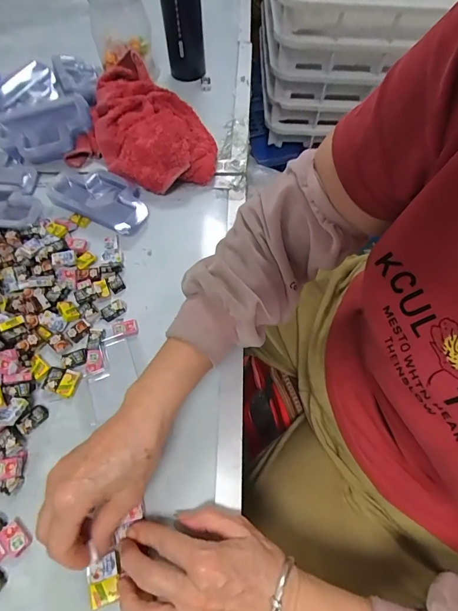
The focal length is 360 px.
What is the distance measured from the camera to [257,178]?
623 mm

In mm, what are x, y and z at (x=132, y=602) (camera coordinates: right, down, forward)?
(-73, 224, 272)

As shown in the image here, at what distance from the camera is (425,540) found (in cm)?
34.5

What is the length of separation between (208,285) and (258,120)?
821mm

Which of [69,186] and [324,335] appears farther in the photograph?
[69,186]

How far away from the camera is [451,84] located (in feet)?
0.604

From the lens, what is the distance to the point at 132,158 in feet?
1.626

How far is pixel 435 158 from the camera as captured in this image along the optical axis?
20.4 centimetres

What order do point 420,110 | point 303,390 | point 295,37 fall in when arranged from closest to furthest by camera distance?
1. point 420,110
2. point 303,390
3. point 295,37

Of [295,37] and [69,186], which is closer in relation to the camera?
[69,186]

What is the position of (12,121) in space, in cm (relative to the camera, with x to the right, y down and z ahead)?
(-31.7, -26.9, 52.8)

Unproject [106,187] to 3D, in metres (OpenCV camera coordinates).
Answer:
(-0.171, -0.164, 0.501)

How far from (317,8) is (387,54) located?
0.163m

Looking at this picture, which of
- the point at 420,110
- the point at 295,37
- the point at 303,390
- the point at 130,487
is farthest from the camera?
the point at 295,37

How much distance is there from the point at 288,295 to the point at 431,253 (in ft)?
0.464

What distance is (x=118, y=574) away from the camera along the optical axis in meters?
0.298

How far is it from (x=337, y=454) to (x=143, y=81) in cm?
60.5

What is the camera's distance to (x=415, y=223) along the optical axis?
227mm

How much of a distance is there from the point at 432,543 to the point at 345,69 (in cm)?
79.5

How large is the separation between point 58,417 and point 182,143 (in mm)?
372

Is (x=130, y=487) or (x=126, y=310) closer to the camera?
(x=130, y=487)

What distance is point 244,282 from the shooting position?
1.054ft

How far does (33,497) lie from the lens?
34.0cm
